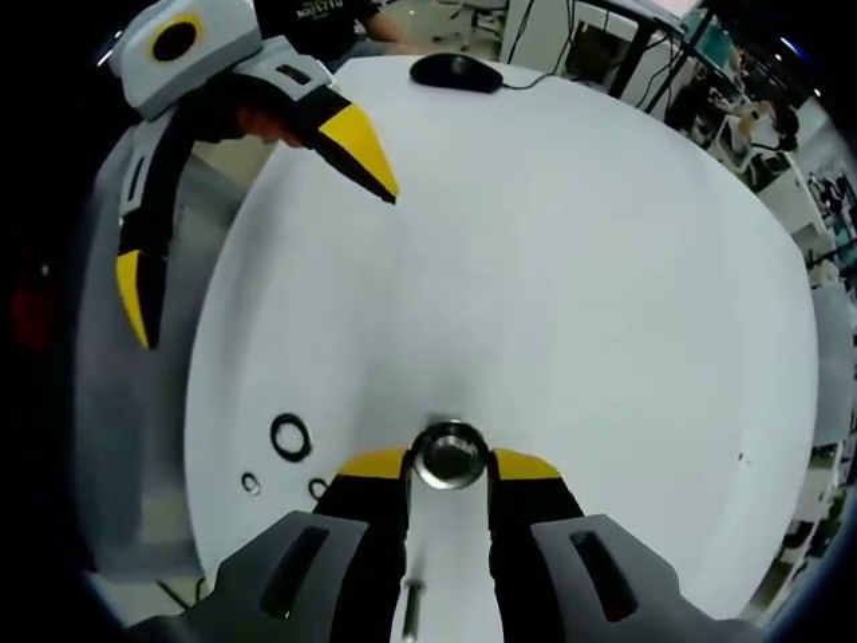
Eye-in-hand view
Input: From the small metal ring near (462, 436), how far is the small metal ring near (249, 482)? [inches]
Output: 7.0 inches
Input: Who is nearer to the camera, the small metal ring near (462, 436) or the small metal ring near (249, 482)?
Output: the small metal ring near (462, 436)
